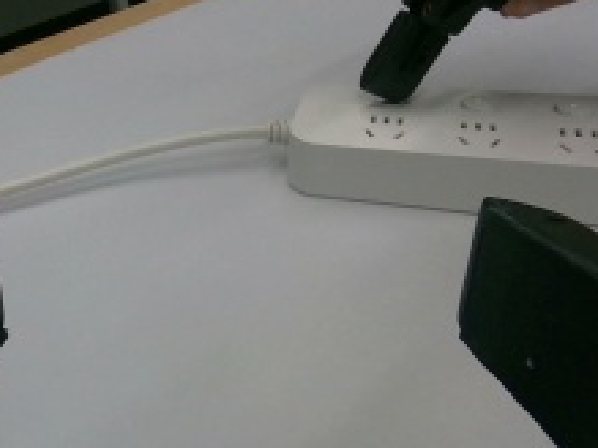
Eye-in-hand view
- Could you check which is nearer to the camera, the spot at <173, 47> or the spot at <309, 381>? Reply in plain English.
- Looking at the spot at <173, 47> and the spot at <309, 381>, the camera sits closer to the spot at <309, 381>.
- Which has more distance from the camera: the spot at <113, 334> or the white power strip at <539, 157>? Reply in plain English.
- Ranking the white power strip at <539, 157> and the spot at <113, 334> by depth, the farther comes out as the white power strip at <539, 157>.
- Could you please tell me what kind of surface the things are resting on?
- A plain, pale tabletop
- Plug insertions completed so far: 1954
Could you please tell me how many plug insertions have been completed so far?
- So far, 1954 plug insertions have been completed.
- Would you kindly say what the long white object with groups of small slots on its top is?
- It is a power strip with several sockets.
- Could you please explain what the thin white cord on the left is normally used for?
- It is normally used to carry electricity from a wall outlet.
